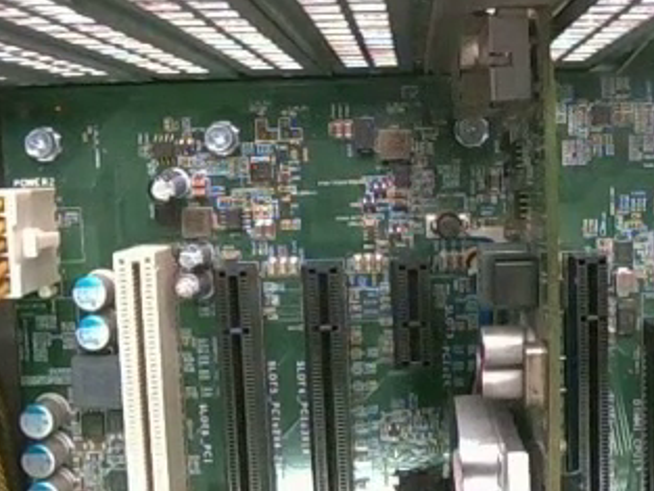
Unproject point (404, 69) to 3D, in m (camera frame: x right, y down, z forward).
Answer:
(0.018, -0.040, 0.187)

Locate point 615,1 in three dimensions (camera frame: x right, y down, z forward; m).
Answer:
(0.041, -0.035, 0.111)

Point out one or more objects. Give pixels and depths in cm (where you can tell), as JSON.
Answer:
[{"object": "thin dark gpu card", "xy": [546, 197]}, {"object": "green motherboard", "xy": [299, 197], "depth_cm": 19.7}]

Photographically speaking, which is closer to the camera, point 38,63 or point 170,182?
point 38,63

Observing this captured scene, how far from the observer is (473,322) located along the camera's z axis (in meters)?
0.20

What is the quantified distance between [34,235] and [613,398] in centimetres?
13.7

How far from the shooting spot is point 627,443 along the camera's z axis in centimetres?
19.3

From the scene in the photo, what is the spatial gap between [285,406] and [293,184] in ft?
0.17

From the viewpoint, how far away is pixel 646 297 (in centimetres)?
19.0

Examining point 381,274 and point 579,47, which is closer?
point 579,47

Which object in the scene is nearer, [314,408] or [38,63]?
[38,63]

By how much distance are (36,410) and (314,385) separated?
0.211 ft

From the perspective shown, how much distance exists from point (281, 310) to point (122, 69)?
0.07 meters

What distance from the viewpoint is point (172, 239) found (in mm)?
201

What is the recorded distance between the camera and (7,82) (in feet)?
0.62

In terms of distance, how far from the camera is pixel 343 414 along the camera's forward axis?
0.657 feet

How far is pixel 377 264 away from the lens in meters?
0.20

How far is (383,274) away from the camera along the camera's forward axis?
19.7cm
